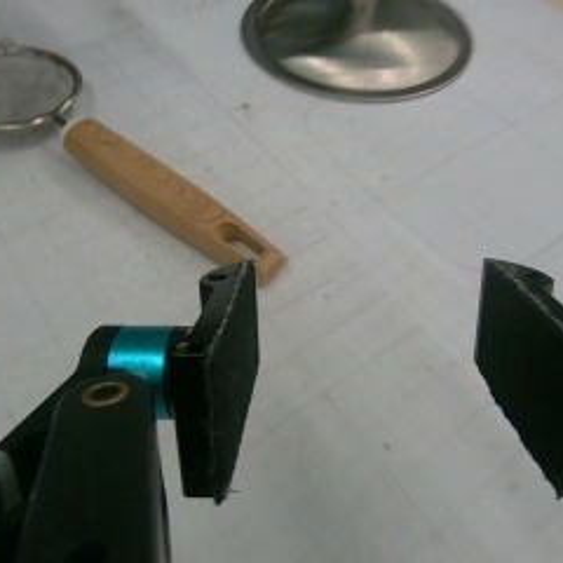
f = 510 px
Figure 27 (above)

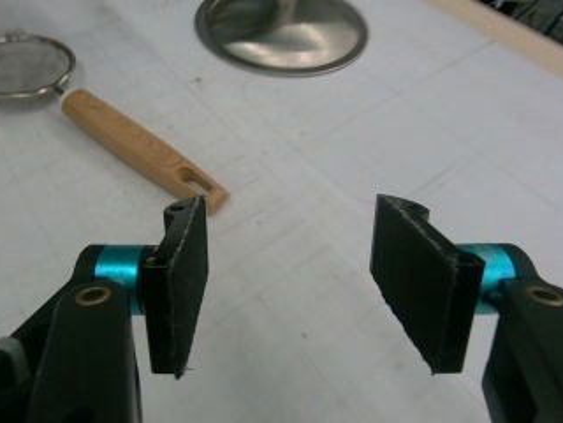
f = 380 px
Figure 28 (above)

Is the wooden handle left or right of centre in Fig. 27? Left.
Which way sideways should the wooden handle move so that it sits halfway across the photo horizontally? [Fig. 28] Right.
